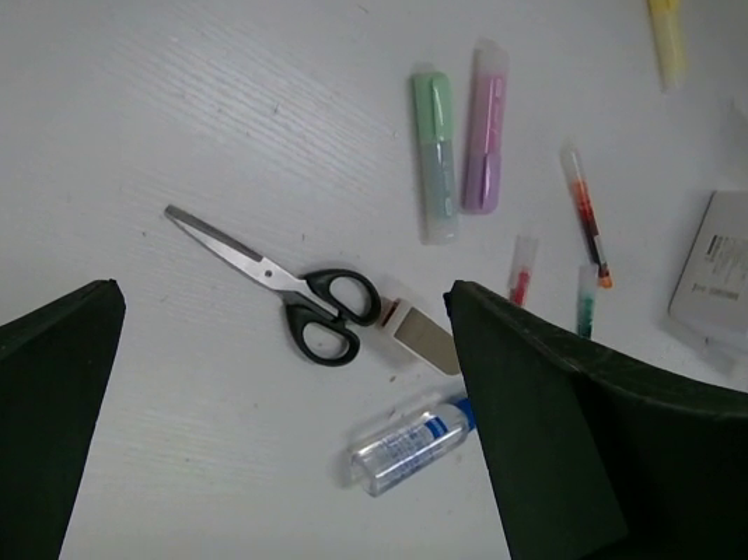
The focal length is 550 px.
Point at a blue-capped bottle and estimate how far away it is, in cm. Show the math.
Position in the image: (432, 433)
Edge pixels: (399, 420), (425, 465)
Span in the image = √((425 − 399)² + (465 − 420)²) = 52 px
Real span ≈ 3.5 cm
Distance = focal length × real span / span in the image = 550 × 3.5 / 52 = 37.0 cm
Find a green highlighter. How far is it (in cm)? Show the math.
Position in the image: (432, 87)
Edge pixels: (430, 73), (443, 242)
Span in the image = √((443 − 430)² + (242 − 73)²) = 169 px
Real span ≈ 11.8 cm
Distance = focal length × real span / span in the image = 550 × 11.8 / 169 = 38.4 cm
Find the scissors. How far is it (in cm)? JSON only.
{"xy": [310, 301], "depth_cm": 34.6}
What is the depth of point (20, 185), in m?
0.264
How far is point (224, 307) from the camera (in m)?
0.324
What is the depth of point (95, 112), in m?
0.275
